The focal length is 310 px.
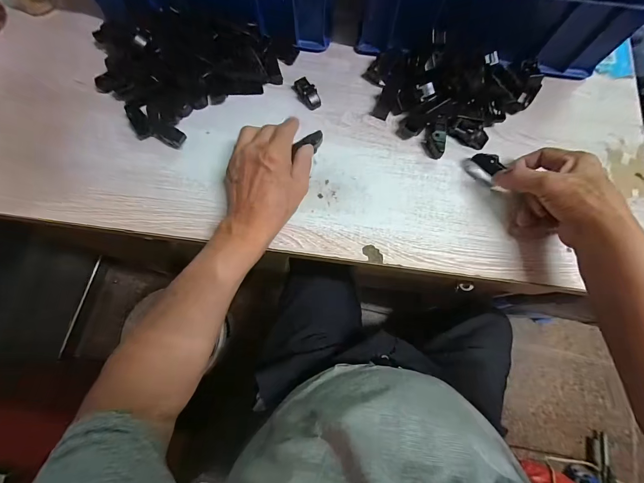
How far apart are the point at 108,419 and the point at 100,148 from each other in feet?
1.096

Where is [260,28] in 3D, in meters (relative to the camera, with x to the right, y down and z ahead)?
(-0.083, -0.289, 0.422)

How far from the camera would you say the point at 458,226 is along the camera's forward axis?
15.12 inches

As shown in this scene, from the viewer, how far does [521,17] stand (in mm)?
377

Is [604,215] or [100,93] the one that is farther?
[100,93]

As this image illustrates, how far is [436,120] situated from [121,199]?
412 mm

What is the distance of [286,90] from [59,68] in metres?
0.317

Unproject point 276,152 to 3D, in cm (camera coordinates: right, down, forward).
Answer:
(-4.8, -9.4, 33.0)

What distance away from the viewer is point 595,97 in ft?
1.417

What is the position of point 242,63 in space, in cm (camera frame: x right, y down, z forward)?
(-10.9, -24.3, 42.7)

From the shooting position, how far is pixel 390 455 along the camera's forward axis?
0.261 meters

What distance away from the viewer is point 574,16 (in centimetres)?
36.4

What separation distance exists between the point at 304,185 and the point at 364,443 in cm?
26.1

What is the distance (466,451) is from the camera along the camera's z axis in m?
0.273

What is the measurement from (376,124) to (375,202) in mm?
111

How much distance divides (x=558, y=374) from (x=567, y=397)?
69 mm

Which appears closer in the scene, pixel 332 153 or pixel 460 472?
pixel 460 472

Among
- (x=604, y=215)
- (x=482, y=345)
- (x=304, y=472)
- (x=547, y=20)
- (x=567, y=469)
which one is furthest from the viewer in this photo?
(x=567, y=469)

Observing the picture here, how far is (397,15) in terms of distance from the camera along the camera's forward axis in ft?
1.350

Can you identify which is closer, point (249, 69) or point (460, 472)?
point (460, 472)

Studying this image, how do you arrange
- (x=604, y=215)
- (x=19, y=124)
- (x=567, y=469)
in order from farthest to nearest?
(x=567, y=469), (x=19, y=124), (x=604, y=215)

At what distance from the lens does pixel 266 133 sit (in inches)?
13.74

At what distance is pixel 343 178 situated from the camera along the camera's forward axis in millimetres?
399
